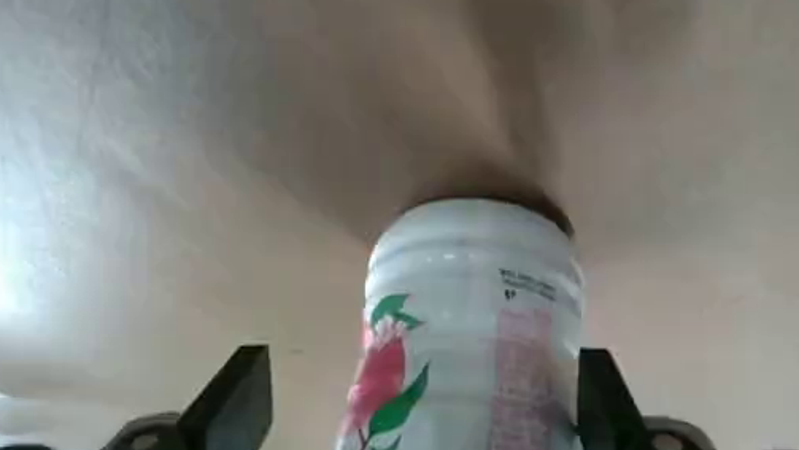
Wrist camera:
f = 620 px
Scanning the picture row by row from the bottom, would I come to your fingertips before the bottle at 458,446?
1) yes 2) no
2
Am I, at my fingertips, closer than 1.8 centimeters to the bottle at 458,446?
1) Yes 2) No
2
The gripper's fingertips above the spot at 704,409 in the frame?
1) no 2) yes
2
